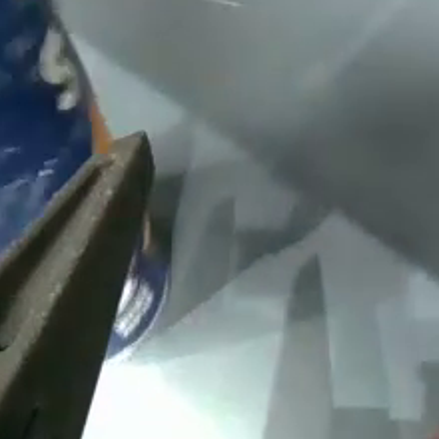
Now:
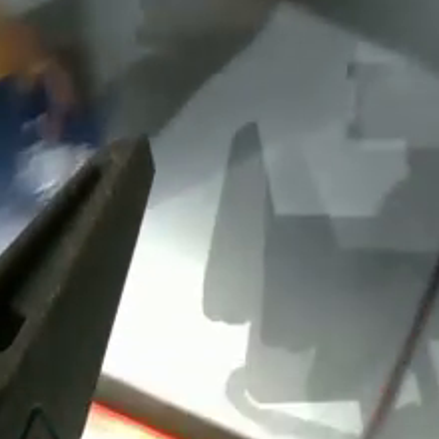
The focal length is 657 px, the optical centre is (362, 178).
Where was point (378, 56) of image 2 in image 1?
[404, 266]
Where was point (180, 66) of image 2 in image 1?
[244, 245]
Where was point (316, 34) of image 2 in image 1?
[357, 240]
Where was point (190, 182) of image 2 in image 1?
[227, 339]
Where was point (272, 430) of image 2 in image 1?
out of view
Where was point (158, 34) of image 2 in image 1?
[233, 218]
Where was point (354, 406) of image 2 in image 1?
out of view
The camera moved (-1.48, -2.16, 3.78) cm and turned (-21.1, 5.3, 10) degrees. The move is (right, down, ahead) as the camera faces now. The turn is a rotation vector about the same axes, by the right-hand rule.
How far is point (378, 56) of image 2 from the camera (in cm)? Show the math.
Same point in image 1: (404, 266)
Lens distortion: small
Without the rotation = (404, 266) rotated by (21.1, -5.3, -10) degrees = (336, 18)
Shift in x = 336 - 378 = -42 px
Pixels from centre = 336 - 362 = -26 px
Depth = (focal length × move right - pixels from centre × move ahead) / shift = (657 × (-1.48) - (-26) × 3.78) / (-42) = (-972.36 - (-98.28)) / (-42) = -874.08 / (-42) = 20.8 cm
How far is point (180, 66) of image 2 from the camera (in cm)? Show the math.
Same point in image 1: (244, 245)
Lens distortion: small
Without the rotation = (244, 245) rotated by (21.1, -5.3, -10) degrees = (168, 25)
Shift in y = 25 - 66 = -41 px
Pixels from centre = 25 - 178 = -153 px
Depth = (focal length × move down - pixels from centre × move ahead) / shift = (657 × (-2.16) - (-153) × 3.78) / (-41) = (-1419.12 - (-578.34)) / (-41) = -840.78 / (-41) = 20.5 cm
